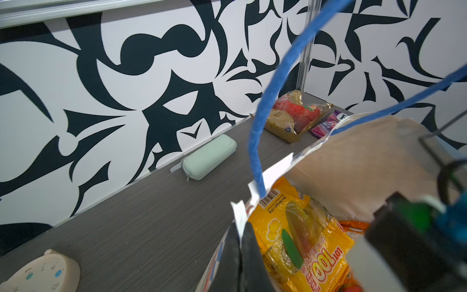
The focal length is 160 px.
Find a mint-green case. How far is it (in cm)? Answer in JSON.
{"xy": [202, 161], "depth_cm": 48.8}
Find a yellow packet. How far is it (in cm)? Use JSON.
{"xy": [305, 263], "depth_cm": 26.9}
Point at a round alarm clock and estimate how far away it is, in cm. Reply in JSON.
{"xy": [51, 273], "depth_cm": 32.5}
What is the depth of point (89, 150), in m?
0.42
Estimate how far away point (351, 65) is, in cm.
64.5
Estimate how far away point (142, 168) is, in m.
0.53
